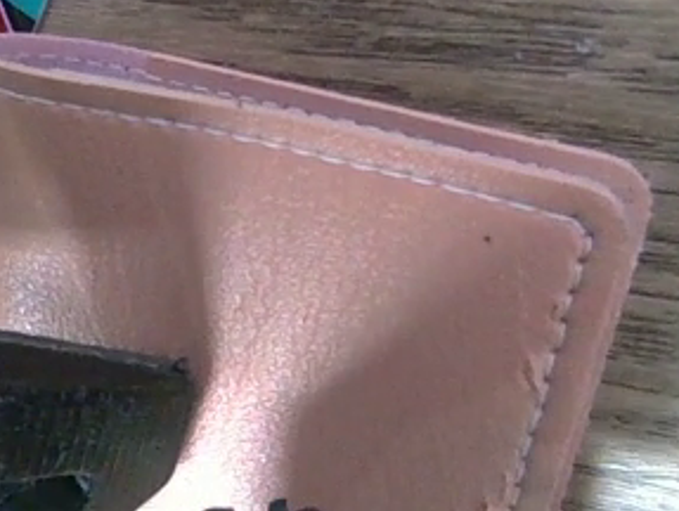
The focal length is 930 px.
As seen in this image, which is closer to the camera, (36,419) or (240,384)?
(36,419)

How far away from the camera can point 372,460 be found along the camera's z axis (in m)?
0.094

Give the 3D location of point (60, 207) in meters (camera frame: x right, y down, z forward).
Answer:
(-0.029, -0.005, 0.095)

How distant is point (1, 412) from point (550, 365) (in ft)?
0.159

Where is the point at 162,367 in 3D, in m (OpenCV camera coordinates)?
(-0.018, 0.011, 0.093)

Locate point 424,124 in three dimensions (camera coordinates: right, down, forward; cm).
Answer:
(0.8, -1.2, 8.7)

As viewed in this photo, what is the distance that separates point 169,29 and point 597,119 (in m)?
0.050

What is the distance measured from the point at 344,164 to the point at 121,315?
0.030 metres

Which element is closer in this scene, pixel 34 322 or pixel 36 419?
pixel 36 419

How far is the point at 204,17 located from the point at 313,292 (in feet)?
0.125

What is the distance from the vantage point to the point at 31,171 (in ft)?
0.310

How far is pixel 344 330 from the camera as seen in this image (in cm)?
9.1

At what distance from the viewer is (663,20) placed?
9.2 centimetres

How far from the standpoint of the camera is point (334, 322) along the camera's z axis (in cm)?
9.1

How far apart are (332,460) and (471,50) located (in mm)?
45

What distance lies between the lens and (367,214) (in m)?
0.087

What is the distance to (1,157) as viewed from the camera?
95 millimetres

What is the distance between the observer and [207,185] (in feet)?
0.298

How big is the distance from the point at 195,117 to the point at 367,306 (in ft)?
0.081

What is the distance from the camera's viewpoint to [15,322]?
3.99 inches
